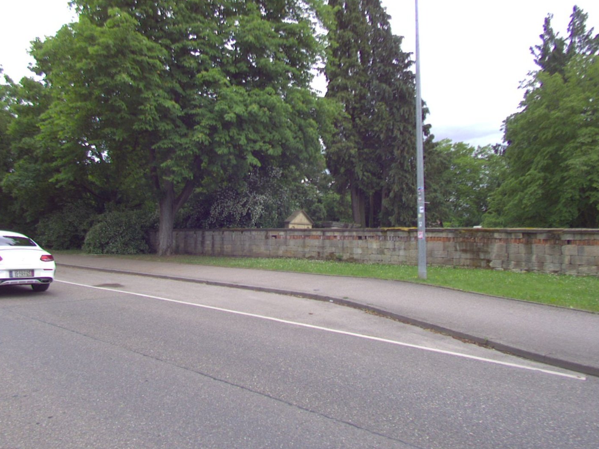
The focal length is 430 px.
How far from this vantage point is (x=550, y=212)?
32.6 meters

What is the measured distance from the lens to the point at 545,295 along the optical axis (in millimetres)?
9523

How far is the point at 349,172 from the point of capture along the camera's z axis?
28468 mm

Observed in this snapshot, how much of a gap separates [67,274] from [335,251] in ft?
34.4

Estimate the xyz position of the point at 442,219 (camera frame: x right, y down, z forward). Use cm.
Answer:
(917, -31, 2855)

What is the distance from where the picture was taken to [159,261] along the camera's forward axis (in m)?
19.3

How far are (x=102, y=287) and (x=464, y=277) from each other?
10.2 metres

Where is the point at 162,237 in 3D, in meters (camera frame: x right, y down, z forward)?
(-6.64, 0.64, 20.10)

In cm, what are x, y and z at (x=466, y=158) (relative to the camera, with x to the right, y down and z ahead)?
(2276, -888, 6092)

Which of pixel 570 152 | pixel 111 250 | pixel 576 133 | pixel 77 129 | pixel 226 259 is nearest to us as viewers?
pixel 77 129

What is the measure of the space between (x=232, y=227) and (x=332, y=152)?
28.1 feet

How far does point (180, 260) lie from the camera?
19.2 metres

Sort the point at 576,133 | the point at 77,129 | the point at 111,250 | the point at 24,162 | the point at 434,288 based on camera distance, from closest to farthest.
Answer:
the point at 434,288, the point at 77,129, the point at 111,250, the point at 24,162, the point at 576,133

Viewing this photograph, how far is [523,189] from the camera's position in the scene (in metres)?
33.2

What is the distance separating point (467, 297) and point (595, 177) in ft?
75.1

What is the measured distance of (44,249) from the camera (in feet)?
27.4

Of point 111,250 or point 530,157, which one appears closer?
point 111,250

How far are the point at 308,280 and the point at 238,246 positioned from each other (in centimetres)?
785

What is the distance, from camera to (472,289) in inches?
410

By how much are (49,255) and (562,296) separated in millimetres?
10772

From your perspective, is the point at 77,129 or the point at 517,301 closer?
the point at 517,301

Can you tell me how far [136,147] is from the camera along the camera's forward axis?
23132 millimetres
